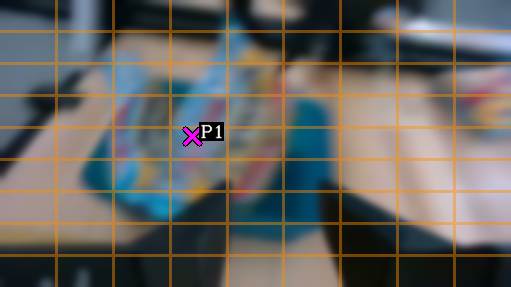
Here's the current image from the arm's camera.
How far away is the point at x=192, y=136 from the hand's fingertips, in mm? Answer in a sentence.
The point at x=192, y=136 is located 98 mm from the end effector's fingertips.
